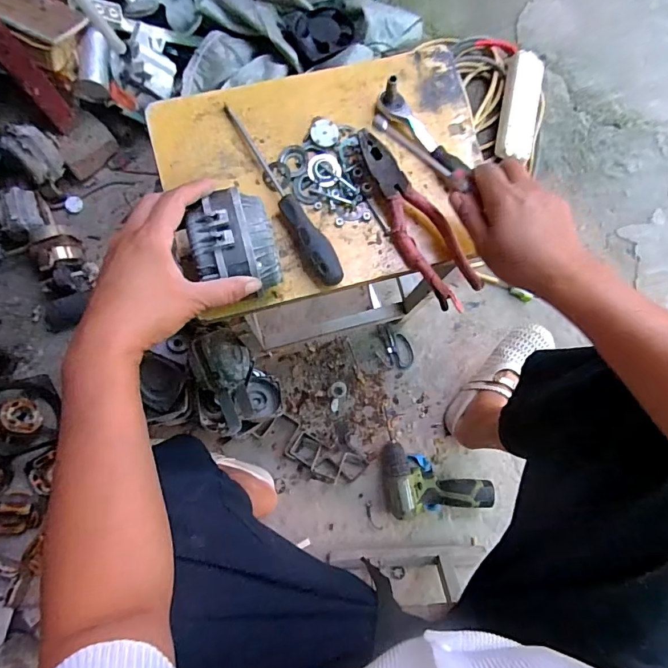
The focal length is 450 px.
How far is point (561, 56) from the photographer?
108.7 cm

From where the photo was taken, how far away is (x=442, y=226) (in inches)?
18.23

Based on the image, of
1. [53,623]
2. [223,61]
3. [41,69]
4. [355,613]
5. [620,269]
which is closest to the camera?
[53,623]

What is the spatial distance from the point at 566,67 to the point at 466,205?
94.0 cm

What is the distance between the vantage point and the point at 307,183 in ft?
1.54

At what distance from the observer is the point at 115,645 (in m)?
0.26

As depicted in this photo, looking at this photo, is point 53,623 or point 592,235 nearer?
point 53,623

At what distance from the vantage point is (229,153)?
475 millimetres

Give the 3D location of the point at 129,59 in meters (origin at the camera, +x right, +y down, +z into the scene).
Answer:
(-0.358, -0.477, 0.822)

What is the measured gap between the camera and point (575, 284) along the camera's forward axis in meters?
0.35

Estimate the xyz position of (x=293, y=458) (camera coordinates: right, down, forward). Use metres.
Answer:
(-0.077, 0.239, 0.840)

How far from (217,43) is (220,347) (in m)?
0.61

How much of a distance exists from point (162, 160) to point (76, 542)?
1.173 ft

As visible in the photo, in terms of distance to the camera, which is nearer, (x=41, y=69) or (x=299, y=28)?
(x=41, y=69)

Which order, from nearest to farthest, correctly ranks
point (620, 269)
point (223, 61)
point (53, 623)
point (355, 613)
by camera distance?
point (53, 623) → point (355, 613) → point (223, 61) → point (620, 269)

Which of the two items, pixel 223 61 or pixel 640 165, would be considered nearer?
pixel 223 61

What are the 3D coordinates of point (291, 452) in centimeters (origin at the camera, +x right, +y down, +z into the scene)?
(-8.0, 22.6, 84.1)

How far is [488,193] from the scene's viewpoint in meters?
0.40

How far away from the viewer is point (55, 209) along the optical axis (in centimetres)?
87.9

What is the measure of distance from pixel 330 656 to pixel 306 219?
0.42m

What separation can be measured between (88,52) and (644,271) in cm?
117.3

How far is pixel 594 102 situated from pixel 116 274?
1.16 metres

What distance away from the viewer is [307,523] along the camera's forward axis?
81.2cm
